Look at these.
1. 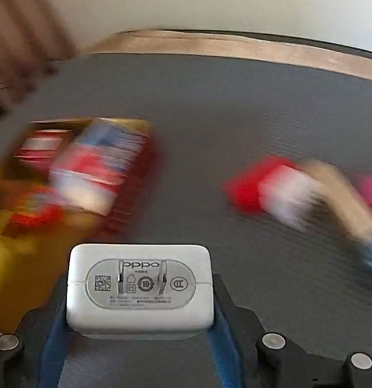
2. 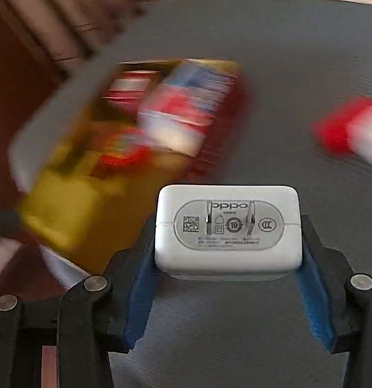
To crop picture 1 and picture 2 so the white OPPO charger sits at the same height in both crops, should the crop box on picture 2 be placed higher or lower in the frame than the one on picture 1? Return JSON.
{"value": "higher"}

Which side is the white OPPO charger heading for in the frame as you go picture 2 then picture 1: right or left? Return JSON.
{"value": "left"}

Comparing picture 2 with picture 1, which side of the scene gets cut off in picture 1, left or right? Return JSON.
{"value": "left"}

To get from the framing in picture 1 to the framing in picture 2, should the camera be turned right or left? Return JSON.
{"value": "left"}

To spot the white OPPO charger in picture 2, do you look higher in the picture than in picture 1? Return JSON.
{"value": "yes"}

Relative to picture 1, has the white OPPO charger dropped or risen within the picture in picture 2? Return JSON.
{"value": "risen"}

